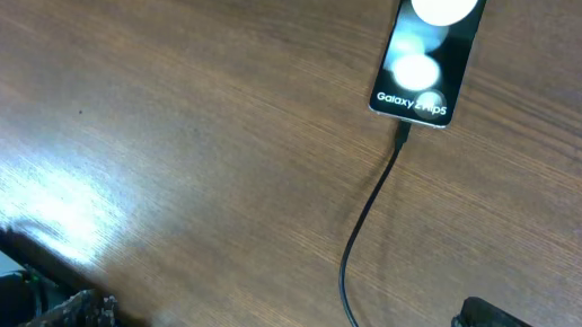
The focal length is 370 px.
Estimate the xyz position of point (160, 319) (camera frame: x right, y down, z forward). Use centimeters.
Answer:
(-12.6, 15.1, 34.6)

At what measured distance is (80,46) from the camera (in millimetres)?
416

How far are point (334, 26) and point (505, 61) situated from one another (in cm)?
15.6

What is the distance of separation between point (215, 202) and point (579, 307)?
0.315 meters

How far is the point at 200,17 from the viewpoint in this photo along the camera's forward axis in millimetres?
391

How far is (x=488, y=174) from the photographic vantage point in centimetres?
31.0

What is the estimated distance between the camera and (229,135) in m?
0.362

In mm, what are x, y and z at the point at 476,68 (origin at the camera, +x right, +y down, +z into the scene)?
(163, -84, 327)

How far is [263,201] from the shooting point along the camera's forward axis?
34.4cm

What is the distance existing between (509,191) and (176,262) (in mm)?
306

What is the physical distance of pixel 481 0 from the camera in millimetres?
329

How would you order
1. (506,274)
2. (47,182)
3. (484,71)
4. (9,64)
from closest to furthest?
(506,274) → (484,71) → (47,182) → (9,64)

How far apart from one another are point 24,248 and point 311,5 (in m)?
0.400

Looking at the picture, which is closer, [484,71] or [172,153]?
[484,71]

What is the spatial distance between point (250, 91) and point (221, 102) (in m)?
0.032

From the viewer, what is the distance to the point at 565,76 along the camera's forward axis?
312 mm

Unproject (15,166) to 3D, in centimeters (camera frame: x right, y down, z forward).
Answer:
(-31.3, 0.3, 40.8)

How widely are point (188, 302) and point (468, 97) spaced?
317mm

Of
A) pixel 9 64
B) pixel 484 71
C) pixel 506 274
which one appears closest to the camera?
pixel 506 274

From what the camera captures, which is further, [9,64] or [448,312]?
[9,64]

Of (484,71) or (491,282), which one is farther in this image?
(484,71)

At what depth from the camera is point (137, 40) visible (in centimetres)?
40.2

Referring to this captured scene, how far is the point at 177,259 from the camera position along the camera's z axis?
352 millimetres
